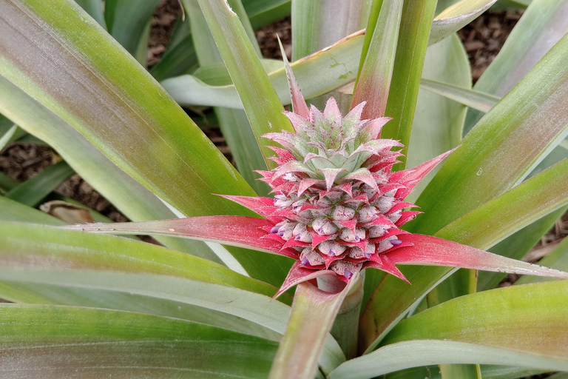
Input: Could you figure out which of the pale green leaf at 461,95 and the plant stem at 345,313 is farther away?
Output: pale green leaf
